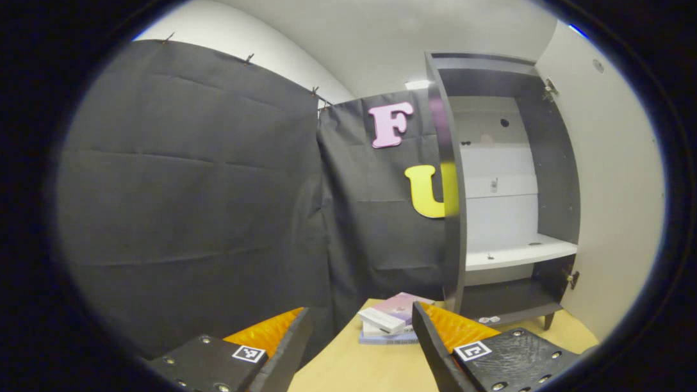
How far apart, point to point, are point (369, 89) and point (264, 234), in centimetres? Looks like 331.0 centimetres.
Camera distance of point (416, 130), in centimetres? Looks like 121.3 centimetres.
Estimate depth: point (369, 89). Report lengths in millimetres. That's 3122 millimetres.
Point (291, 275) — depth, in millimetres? It's about 957 millimetres away.
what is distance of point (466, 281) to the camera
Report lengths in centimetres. Close to 63.2 centimetres.
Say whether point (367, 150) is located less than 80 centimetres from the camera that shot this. No
